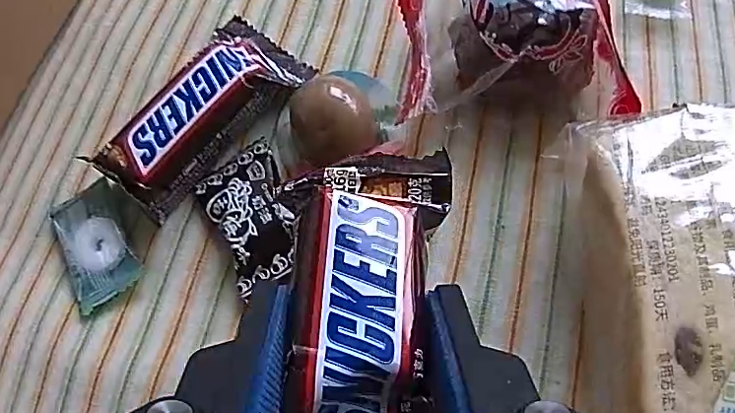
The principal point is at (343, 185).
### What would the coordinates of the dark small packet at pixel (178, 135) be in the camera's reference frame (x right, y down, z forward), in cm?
(-5.2, -0.3, 18.2)

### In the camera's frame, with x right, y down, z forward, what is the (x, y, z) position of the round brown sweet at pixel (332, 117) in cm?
(-0.5, -0.9, 18.2)

